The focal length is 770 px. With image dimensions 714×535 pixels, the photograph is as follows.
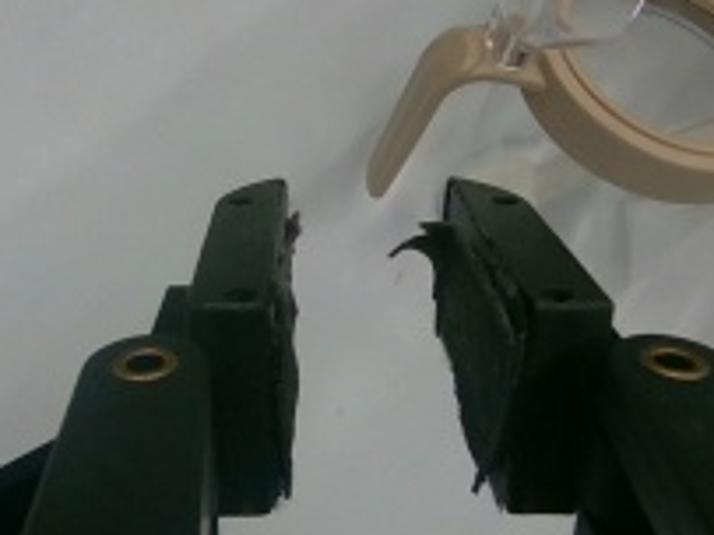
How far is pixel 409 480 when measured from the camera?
9.22 inches

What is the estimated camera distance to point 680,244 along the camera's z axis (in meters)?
0.30

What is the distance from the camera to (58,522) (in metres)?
0.06

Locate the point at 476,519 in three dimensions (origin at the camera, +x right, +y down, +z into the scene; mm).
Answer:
(36, 76, 233)

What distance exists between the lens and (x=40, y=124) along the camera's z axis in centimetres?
26.5

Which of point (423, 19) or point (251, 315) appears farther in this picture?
point (423, 19)

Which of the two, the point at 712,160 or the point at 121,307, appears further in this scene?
the point at 121,307

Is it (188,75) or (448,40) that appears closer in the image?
(448,40)

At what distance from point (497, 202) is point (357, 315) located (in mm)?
157

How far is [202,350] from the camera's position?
0.08m

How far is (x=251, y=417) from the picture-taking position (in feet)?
0.27

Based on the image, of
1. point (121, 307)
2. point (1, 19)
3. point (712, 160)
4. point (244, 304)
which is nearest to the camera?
point (244, 304)

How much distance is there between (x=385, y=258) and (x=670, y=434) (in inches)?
8.13

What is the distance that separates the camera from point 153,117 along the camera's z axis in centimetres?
27.8

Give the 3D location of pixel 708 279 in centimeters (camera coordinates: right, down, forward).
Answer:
(13.4, 0.5, 29.9)

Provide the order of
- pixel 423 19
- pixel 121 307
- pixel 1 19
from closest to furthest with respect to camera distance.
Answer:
pixel 121 307, pixel 1 19, pixel 423 19

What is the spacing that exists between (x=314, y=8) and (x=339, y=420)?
18.0cm

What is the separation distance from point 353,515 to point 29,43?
20.8 cm

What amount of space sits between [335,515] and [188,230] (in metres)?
0.10

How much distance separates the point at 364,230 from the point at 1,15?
0.16 m

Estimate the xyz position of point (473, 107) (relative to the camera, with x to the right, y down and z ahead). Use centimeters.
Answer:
(4.7, -6.6, 31.7)

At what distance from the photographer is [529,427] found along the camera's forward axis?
0.269 ft

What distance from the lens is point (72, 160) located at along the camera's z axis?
0.857 ft
